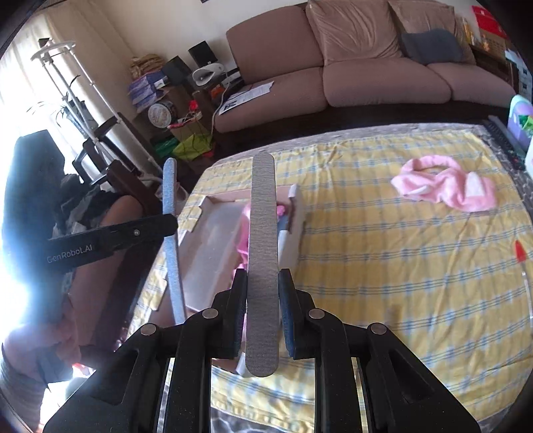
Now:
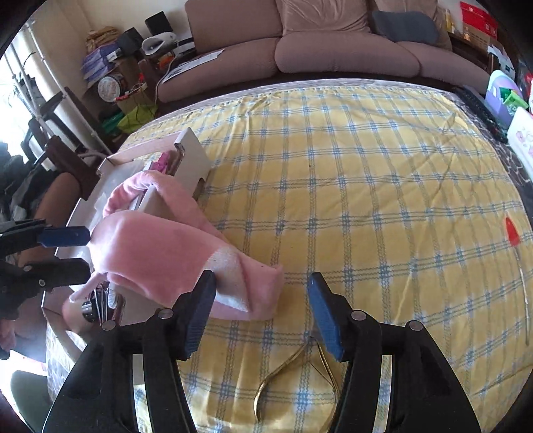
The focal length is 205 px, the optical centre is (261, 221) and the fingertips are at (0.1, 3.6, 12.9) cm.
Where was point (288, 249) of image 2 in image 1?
[371, 273]
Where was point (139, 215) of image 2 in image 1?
[279, 254]
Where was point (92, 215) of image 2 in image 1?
[197, 245]
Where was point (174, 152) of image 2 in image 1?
[289, 205]
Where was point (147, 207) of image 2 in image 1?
[283, 249]
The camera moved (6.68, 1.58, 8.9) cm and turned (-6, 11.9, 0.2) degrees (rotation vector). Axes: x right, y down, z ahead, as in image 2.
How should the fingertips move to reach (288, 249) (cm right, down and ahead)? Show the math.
Match in image 1: (371, 273)
Lens distortion: too large to triangulate
Depth by eye ≈ 16.4 cm
Right of the camera = (x - centre x) · depth / focal length = (288 - 261) · 16.4 / 205 = 2.2 cm
Down from the camera = (y - centre y) · depth / focal length = (249 - 221) · 16.4 / 205 = 2.2 cm
Offset = (right, down, depth) - fingertips = (2.2, 2.2, 16.4) - (0.1, 3.6, 12.9) = (2.1, -1.4, 3.5) cm
Between the fingers? no
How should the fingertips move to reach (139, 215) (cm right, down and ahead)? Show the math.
Match in image 1: (279, 254)
Lens distortion: too large to triangulate
Depth by eye ≈ 12.7 cm
Right of the camera ≈ -8.7 cm
Down from the camera ≈ -0.5 cm
Offset = (right, down, depth) - fingertips = (-8.7, -0.5, 12.7) - (0.1, 3.6, 12.9) = (-8.8, -4.1, -0.2) cm
Between the fingers? no
